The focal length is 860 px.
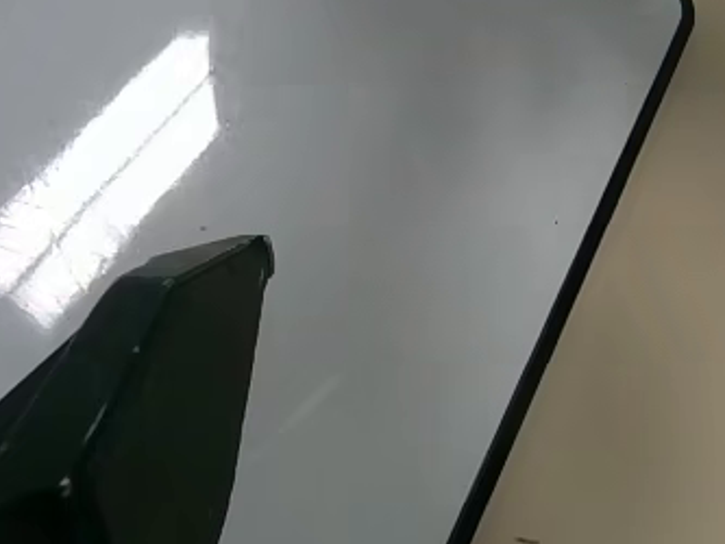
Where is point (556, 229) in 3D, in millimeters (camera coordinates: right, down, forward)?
(46, -10, 202)

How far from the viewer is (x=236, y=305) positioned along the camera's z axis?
0.094m

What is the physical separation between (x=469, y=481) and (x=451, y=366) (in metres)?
0.024

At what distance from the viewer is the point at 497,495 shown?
0.170m

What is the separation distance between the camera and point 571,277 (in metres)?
0.199

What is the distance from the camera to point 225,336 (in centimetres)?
9.0

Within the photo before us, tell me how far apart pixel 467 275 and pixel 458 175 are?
23 mm

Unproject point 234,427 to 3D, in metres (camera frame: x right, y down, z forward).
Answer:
(-0.013, 0.016, 0.094)

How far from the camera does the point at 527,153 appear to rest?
20.4cm

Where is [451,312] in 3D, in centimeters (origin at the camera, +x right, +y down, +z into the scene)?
(2.0, 0.9, 18.6)

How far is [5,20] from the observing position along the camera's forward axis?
16.5 cm

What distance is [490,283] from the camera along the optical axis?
0.192m

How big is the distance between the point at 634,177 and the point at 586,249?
24 millimetres

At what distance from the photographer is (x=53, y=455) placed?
6.4 centimetres

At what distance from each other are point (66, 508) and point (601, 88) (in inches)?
7.35

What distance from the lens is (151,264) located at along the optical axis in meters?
0.091
